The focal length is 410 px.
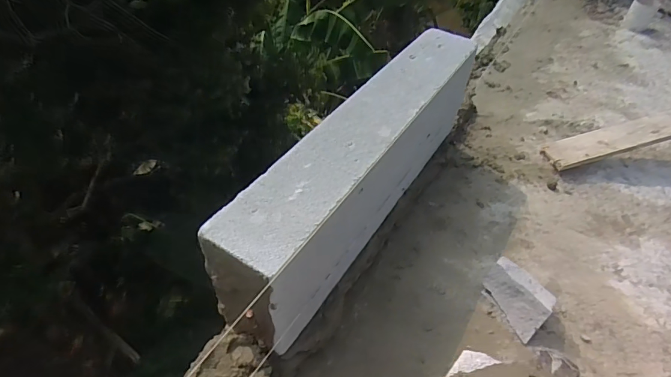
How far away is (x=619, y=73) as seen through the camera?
121.7 centimetres

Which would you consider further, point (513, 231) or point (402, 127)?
point (513, 231)

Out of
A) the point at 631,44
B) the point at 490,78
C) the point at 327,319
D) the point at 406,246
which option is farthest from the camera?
the point at 631,44

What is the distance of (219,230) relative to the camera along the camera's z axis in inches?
16.81

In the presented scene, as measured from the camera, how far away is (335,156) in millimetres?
519

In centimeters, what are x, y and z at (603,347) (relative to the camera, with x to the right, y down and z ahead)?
(40.4, 24.0, 62.2)

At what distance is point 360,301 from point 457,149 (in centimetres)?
44.8

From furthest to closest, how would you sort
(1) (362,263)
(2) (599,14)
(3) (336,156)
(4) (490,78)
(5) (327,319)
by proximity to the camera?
(2) (599,14), (4) (490,78), (1) (362,263), (5) (327,319), (3) (336,156)

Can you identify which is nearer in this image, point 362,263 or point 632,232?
point 362,263

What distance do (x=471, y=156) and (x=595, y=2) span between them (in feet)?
3.815

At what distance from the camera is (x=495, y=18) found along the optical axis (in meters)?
1.831

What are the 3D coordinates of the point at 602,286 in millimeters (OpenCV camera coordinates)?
(452, 166, 696)

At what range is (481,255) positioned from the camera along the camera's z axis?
72.3 cm

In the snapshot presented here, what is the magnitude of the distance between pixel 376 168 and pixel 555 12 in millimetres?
1336

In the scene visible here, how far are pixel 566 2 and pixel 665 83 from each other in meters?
0.526

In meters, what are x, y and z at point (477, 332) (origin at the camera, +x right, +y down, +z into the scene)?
(0.211, 0.214, 0.614)

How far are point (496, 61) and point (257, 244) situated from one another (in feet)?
3.548

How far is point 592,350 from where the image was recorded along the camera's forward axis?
616mm

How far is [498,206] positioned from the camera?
0.809 m

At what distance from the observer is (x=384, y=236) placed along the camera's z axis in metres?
0.701

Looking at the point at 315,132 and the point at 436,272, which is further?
the point at 436,272

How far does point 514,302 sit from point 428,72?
38.6 centimetres

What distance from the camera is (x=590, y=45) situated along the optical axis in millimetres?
1333
